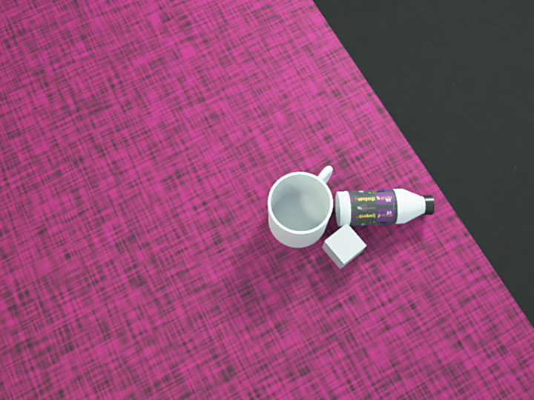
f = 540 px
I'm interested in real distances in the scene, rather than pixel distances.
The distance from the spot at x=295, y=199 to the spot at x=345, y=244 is 11.3 centimeters.
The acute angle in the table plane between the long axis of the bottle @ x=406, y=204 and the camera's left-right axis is 3°.
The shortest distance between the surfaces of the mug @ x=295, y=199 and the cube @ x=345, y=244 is 1.3 centimeters.
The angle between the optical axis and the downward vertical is 18°.
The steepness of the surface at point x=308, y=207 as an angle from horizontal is 0°.
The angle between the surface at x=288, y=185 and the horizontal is 90°.
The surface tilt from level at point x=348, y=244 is 0°.
